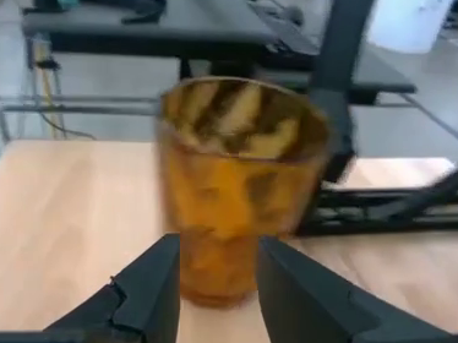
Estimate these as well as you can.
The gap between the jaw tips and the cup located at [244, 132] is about 13.1cm.
